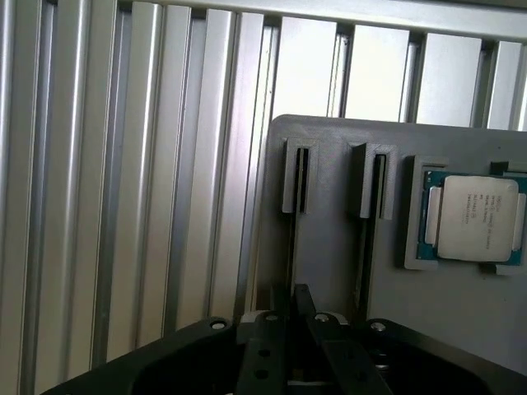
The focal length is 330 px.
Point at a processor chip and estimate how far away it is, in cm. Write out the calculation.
Position in the image: (478, 205)
Edges: (473, 261), (482, 176)
Size in the image = √((482 − 473)² + (261 − 176)²) = 85 px
True size ≈ 4.2 cm
Distance from the camera = focal length × true size ÷ size in the image = 330 × 4.2 ÷ 85 = 16.3 cm
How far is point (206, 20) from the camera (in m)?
0.17
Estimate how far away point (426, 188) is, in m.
0.16
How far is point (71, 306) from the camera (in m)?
0.18
